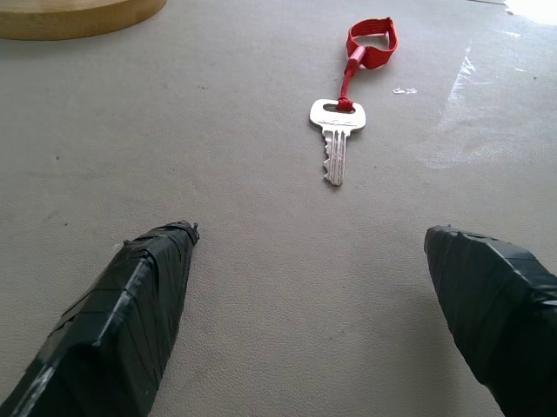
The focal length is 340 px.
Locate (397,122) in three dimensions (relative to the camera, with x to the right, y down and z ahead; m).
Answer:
(0.055, -0.038, 0.152)

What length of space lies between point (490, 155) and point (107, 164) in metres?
0.153

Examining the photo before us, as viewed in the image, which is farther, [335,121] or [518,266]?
[335,121]

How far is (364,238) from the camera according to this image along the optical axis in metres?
0.111

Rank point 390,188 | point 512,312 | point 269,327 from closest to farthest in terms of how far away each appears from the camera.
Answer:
point 512,312 → point 269,327 → point 390,188

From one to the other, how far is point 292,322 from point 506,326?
1.92 inches

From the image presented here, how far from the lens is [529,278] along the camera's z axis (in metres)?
0.062

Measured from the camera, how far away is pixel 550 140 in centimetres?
15.4

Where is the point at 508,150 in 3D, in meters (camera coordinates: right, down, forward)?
(0.102, -0.025, 0.147)

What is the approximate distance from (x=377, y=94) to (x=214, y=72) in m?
0.079

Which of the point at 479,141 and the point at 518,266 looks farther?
the point at 479,141

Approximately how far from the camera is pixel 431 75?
0.180 meters

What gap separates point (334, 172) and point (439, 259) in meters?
0.054

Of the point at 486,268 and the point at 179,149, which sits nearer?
the point at 486,268

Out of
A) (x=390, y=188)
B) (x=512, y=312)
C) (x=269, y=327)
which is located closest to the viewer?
(x=512, y=312)

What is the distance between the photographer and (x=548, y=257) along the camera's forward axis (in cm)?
11.2

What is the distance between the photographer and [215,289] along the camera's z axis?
0.317 ft

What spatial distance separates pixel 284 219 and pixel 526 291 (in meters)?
0.069

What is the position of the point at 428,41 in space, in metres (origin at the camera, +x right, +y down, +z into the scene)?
(0.093, -0.101, 0.204)

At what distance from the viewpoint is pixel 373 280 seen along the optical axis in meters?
0.102

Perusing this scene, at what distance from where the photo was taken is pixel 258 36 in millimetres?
194

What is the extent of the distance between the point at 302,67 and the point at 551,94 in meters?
0.133

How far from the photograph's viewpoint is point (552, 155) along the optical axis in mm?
147
